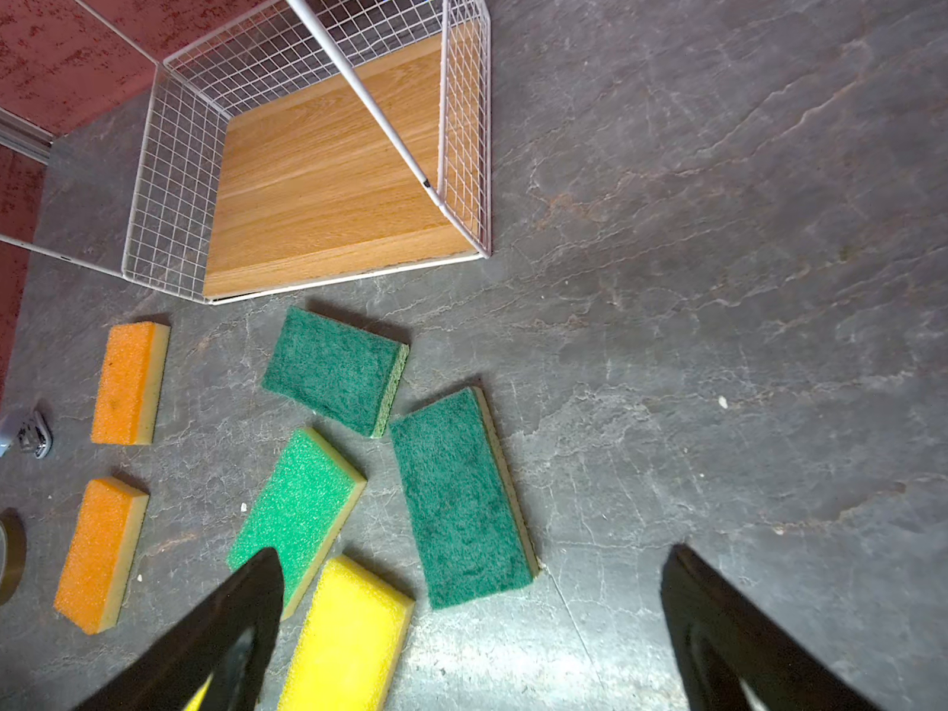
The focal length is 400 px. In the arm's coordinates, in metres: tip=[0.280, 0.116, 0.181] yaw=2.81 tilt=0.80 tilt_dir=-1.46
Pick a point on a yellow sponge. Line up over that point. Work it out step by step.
Yellow sponge: at (352, 635)
Going straight down, the gripper lands at: (576, 496)
Gap right in the image ~ -0.147 m
Gap up in the image ~ -0.085 m
Image right, in the arm's axes = (cos(yaw), sin(yaw)) = (cos(2.81), sin(2.81)) = (-0.946, 0.326)
Image up, in the arm's axes = (-sin(yaw), cos(yaw)) = (-0.326, -0.946)
Move = gap right * image right + gap up * image up = -0.147 * (-0.946, 0.326) + (-0.085) * (-0.326, -0.946) = (0.167, 0.032) m
Goal = tip + move = (0.280, 0.116) + (0.167, 0.032) = (0.447, 0.148) m
Distance to move = sqrt(0.167**2 + 0.032**2) = 0.170 m
Lined up to begin with (within 0.02 m)? 0.170 >= 0.02, so no
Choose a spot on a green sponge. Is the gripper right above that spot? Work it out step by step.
Green sponge: at (471, 537)
Going straight down, the gripper lands at: (576, 496)
Gap right in the image ~ -0.061 m
Gap up in the image ~ -0.022 m
Image right, in the arm's axes = (cos(yaw), sin(yaw)) = (cos(2.81), sin(2.81)) = (-0.946, 0.326)
Image up, in the arm's axes = (-sin(yaw), cos(yaw)) = (-0.326, -0.946)
Move = gap right * image right + gap up * image up = -0.061 * (-0.946, 0.326) + (-0.022) * (-0.326, -0.946) = (0.065, 0.001) m
Goal = tip + move = (0.280, 0.116) + (0.065, 0.001) = (0.345, 0.117) m
Distance to move = sqrt(0.065**2 + 0.001**2) = 0.065 m
Lined up (within 0.02 m)? 0.065 >= 0.02, so no
